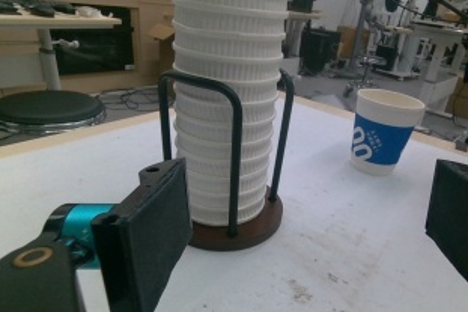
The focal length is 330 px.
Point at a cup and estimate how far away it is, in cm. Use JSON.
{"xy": [388, 112], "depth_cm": 36.0}
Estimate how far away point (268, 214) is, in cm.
28.9
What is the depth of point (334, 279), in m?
0.245
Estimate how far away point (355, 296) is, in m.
0.233
